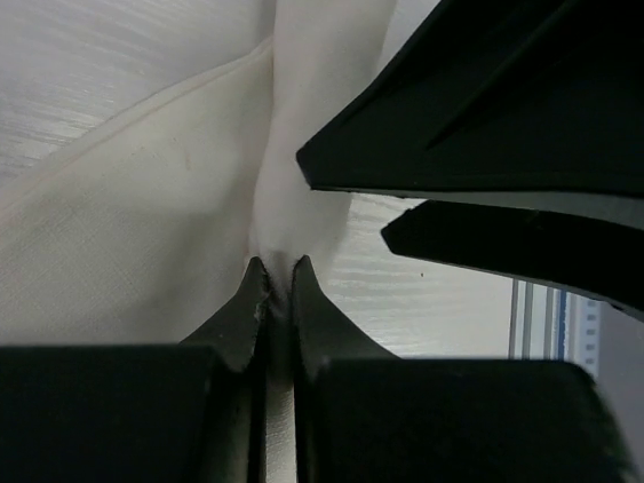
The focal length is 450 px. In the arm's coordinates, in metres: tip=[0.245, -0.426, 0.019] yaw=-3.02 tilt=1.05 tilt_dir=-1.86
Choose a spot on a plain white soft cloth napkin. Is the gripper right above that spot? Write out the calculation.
Plain white soft cloth napkin: pixel (119, 243)
Spot straight below the gripper: (257, 263)
Error right in the picture ≈ -0.048 m
Error up in the picture ≈ 0.008 m
Picture right, in the arm's axes = (cos(yaw), sin(yaw)) = (cos(-3.02), sin(-3.02)) = (-0.993, -0.121)
Picture up, in the arm's axes = (-sin(yaw), cos(yaw)) = (0.121, -0.993)
Move = error right · picture right + error up · picture up = -0.048 · (-0.993, -0.121) + 0.008 · (0.121, -0.993) = (0.049, -0.002) m
Target = tip + move = (0.245, -0.426) + (0.049, -0.002) = (0.294, -0.428) m
Length of the move = √(0.049² + (-0.002)²) = 0.049 m
Lined up (within 0.02 m)? 0.049 ≥ 0.02, so no
